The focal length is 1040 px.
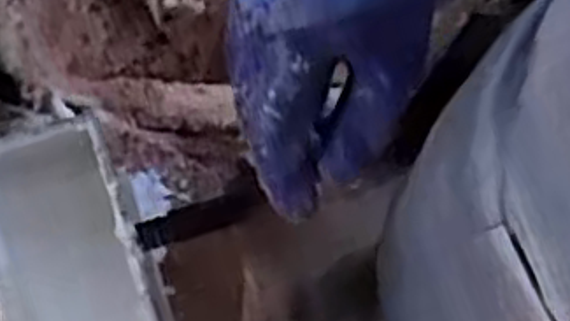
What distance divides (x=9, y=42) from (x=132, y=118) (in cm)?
24.0

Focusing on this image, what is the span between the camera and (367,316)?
1.289m

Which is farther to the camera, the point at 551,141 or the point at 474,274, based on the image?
the point at 474,274

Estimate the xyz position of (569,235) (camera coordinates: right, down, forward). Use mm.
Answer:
(118, 31, 431)

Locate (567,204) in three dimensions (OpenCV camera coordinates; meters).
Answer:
(0.116, 0.018, 0.426)

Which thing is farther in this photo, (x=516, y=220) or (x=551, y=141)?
(x=516, y=220)

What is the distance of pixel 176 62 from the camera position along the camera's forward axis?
56.01 inches

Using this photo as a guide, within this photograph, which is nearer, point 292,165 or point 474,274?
point 292,165

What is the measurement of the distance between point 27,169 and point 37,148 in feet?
0.070

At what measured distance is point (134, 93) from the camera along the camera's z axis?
118.7 centimetres

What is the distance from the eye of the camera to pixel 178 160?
971 millimetres

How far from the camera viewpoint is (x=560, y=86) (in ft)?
1.353

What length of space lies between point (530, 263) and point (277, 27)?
6.84 inches

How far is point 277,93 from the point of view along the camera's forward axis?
1.434ft

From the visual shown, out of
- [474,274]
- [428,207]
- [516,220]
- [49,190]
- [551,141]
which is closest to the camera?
[551,141]

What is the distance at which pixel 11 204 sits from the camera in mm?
778

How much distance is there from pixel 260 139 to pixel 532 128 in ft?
0.385

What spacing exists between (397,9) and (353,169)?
0.076m

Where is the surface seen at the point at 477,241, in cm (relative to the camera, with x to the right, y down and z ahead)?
(10.8, 4.5, 57.8)

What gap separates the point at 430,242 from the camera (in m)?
0.689

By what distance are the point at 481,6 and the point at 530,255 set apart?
0.950ft

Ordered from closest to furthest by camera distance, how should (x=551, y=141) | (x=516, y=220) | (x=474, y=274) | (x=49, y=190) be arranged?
1. (x=551, y=141)
2. (x=516, y=220)
3. (x=474, y=274)
4. (x=49, y=190)

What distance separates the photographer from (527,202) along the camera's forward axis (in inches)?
18.51
